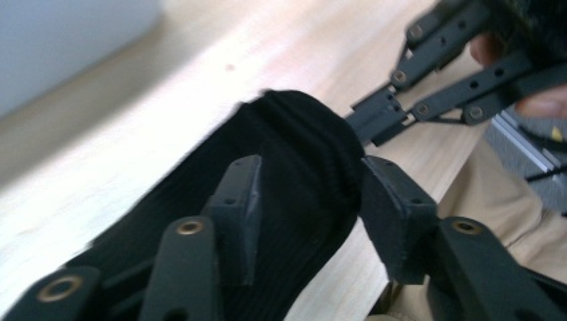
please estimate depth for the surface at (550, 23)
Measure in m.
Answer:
0.119m.
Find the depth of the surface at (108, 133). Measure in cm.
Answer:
14.4cm.
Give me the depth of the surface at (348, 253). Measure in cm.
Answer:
16.1cm.
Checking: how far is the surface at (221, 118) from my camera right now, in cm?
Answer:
16.2cm.
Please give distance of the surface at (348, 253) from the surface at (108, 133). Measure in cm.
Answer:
14.1cm.
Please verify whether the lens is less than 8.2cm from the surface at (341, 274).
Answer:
No.
